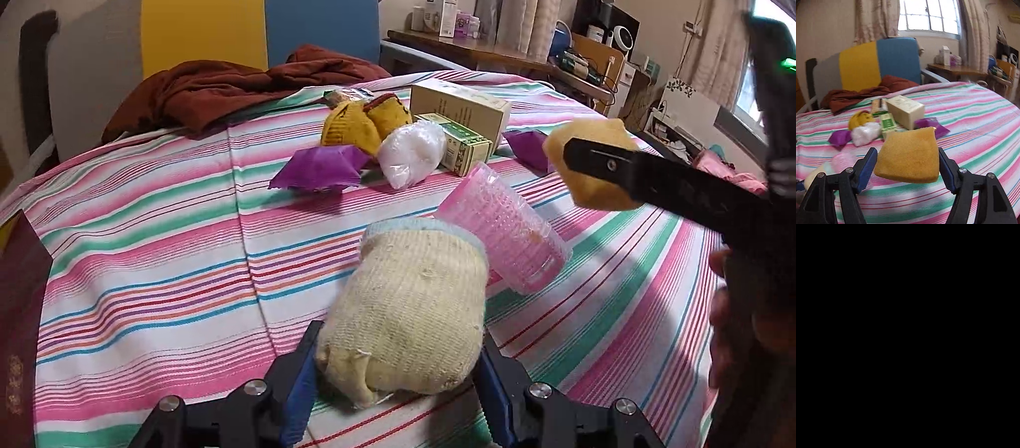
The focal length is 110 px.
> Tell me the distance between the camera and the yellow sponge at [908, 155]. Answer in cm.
Around 10.0 cm
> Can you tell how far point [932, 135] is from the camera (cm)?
Around 11.1 cm
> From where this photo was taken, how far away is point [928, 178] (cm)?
Around 8.1 cm
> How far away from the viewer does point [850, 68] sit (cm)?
Around 80.9 cm
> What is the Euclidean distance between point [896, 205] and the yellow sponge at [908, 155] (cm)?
Around 8.6 cm
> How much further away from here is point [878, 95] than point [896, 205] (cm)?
Around 31.4 cm
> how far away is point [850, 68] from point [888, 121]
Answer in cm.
Around 85.9 cm
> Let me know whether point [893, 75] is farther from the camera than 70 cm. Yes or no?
Yes
